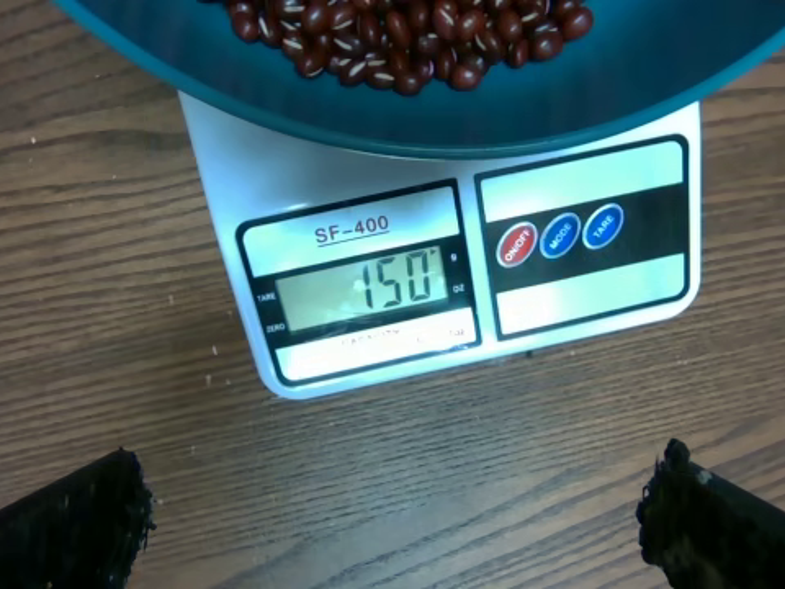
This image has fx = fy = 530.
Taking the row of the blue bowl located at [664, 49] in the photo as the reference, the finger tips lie below it.
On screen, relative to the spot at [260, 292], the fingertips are lower.
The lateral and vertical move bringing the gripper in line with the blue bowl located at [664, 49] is 0.051 meters right and 0.070 meters up.
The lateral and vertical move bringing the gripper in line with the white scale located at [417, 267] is 0.003 meters right and 0.005 meters up.
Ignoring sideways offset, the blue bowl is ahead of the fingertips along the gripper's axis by 0.044 meters.
